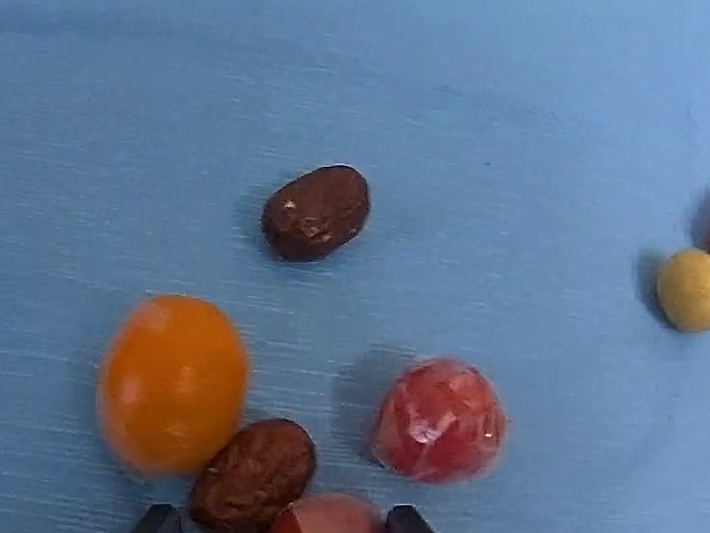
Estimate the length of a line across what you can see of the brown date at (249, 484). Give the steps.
Physical size ≈ 3.2 cm
Endpoints: (207, 530), (303, 428)
Size in the image = √((303 - 207)² + (530 - 428)²) = 140 px
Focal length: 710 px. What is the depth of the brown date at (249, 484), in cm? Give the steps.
Depth = focal length · physical size / size in the image = 710 · 3.2 / 140 = 16.2 cm
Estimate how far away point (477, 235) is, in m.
0.210
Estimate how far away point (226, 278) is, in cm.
19.0
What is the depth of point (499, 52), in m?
0.239
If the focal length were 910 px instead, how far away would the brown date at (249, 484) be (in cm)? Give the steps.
Depth = focal length · physical size / size in the image = 910 · 3.2 / 140 = 20.8 cm
